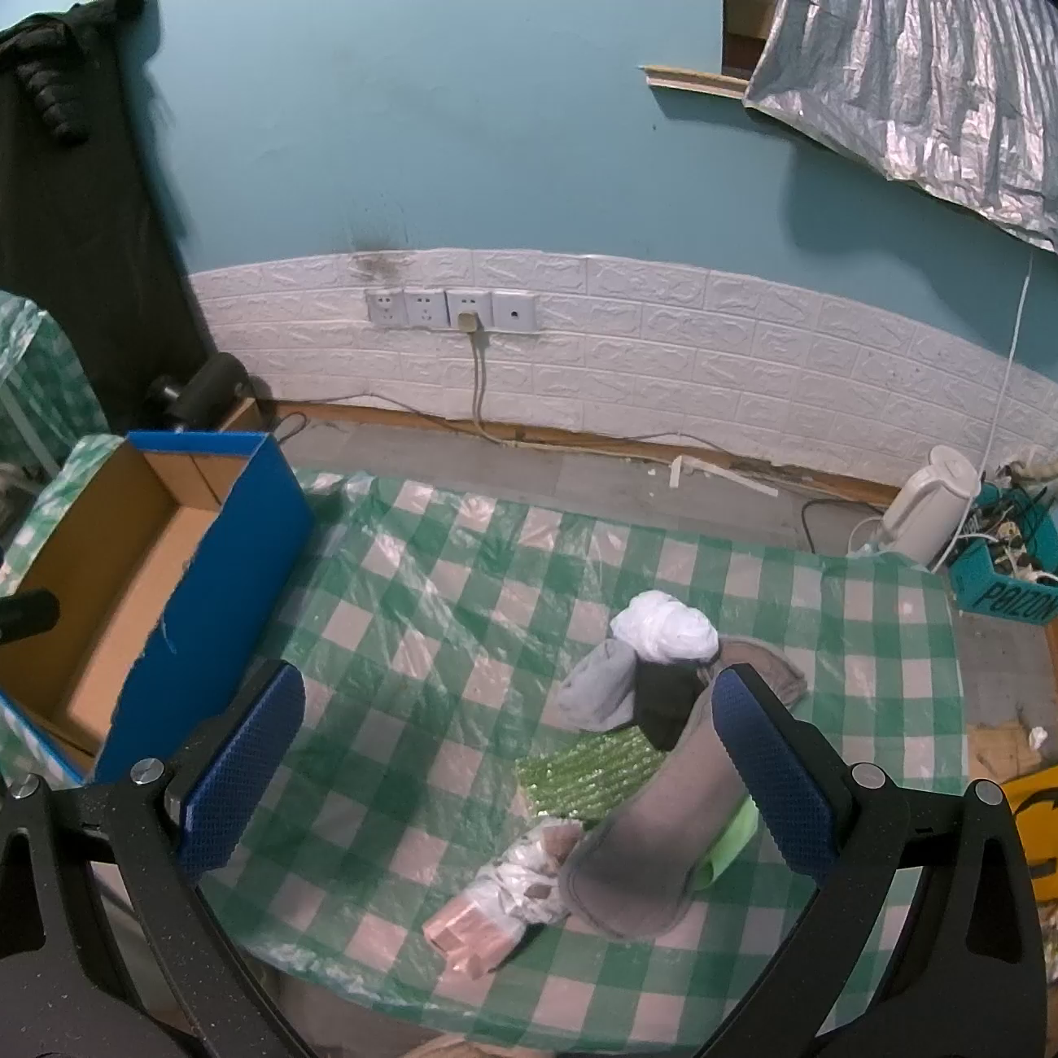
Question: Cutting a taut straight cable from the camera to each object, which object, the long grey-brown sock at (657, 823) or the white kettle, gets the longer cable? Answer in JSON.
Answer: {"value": "the white kettle"}

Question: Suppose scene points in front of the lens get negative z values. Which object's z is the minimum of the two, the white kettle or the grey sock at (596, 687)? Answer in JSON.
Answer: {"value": "the white kettle"}

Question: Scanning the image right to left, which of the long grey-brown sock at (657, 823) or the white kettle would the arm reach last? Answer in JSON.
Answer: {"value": "the long grey-brown sock"}

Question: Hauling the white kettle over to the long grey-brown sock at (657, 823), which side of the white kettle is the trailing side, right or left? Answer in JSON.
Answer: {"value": "right"}

